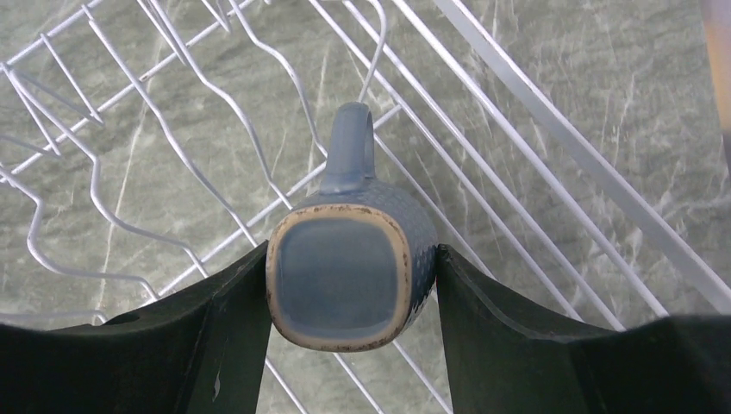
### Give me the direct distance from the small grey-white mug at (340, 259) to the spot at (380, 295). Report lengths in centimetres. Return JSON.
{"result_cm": 1.5}

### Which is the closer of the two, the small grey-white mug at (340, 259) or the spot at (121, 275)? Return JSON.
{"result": "small grey-white mug at (340, 259)"}

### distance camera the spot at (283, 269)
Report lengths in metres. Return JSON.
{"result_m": 0.109}

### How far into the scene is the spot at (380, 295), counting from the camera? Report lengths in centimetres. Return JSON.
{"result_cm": 10.6}

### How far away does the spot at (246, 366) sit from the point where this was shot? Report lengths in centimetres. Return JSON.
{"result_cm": 11.2}

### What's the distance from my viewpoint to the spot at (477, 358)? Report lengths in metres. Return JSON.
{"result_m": 0.093}

